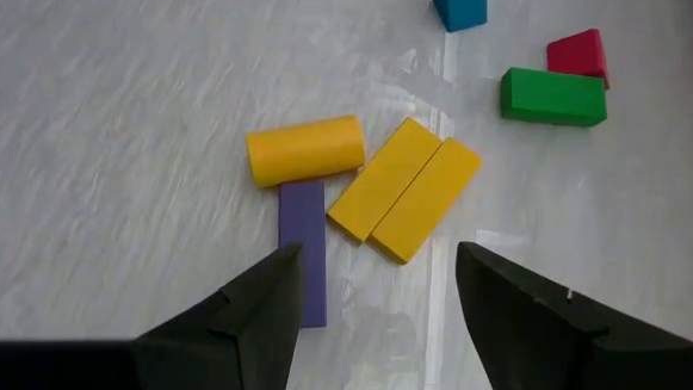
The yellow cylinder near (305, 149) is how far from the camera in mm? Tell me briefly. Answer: The camera is separated from the yellow cylinder near (305, 149) by 199 mm.
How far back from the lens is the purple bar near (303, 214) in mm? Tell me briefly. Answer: From the lens, the purple bar near (303, 214) is about 202 mm away.
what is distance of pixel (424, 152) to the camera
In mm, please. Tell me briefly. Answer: The distance from the camera to pixel (424, 152) is 220 mm.
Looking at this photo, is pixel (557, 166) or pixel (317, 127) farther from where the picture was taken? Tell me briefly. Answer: Between pixel (557, 166) and pixel (317, 127), the greater distance from the camera belongs to pixel (557, 166).
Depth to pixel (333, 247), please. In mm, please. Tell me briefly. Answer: The camera sees pixel (333, 247) at a depth of 212 mm.
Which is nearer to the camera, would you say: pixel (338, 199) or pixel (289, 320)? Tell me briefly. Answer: Comparing how far pixel (338, 199) and pixel (289, 320) are from the camera, the nearer is pixel (289, 320).
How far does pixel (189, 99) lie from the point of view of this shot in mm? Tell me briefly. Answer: The range from the camera to pixel (189, 99) is 230 mm.
